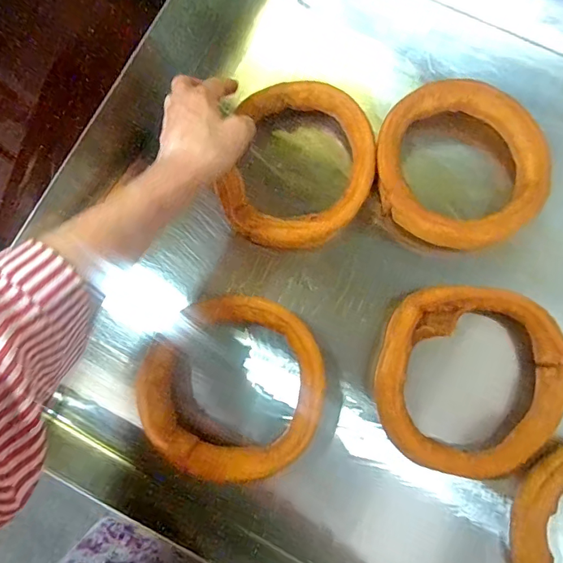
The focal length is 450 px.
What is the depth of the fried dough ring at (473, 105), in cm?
45.7
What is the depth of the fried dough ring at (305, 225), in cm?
46.2
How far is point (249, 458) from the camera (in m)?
0.41
